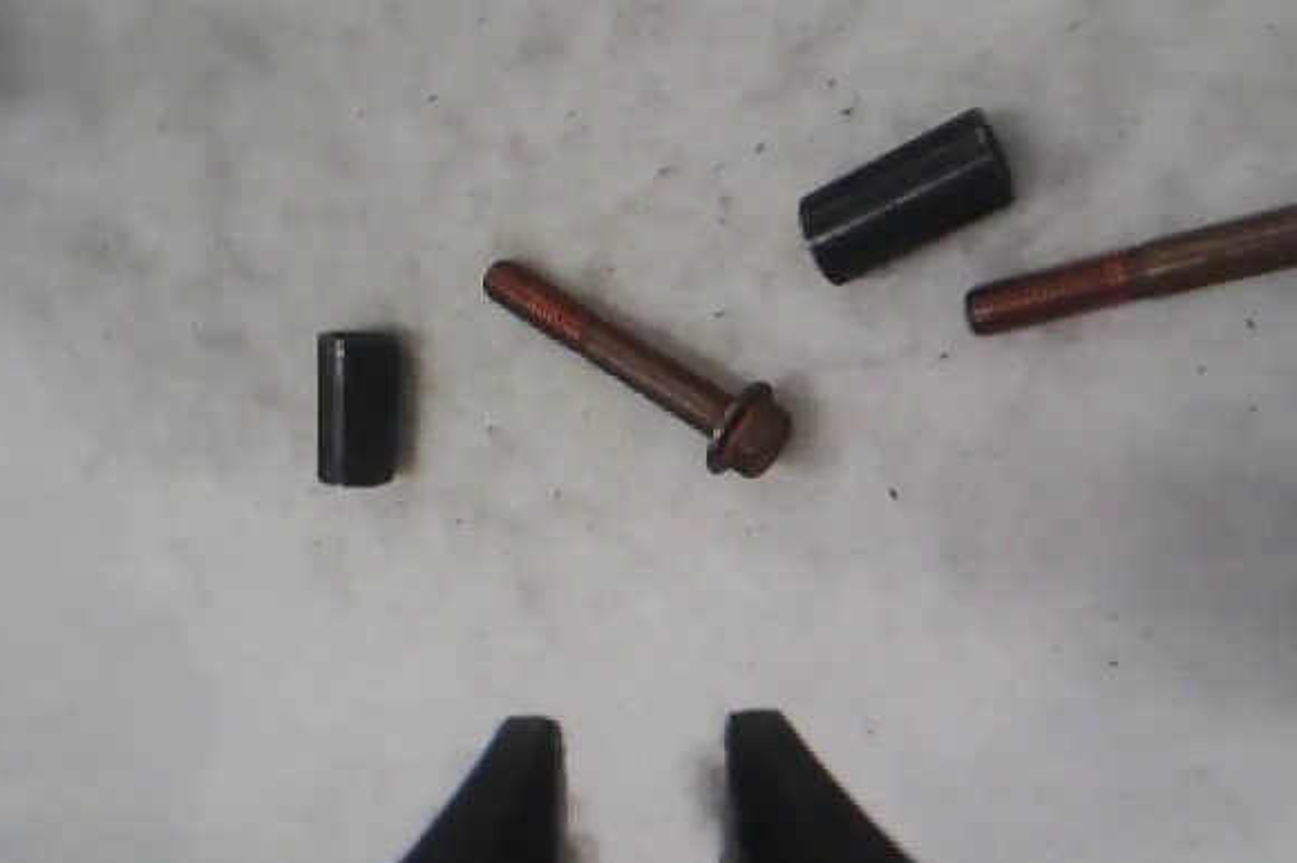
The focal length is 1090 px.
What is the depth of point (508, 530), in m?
0.258
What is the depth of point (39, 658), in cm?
33.9
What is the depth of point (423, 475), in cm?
26.5
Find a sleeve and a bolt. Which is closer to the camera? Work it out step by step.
Sleeve: pixel (361, 403), depth ~ 25.1 cm
Bolt: pixel (636, 370), depth ~ 22.4 cm
Comparison: 22.4 < 25.1
Answer: bolt
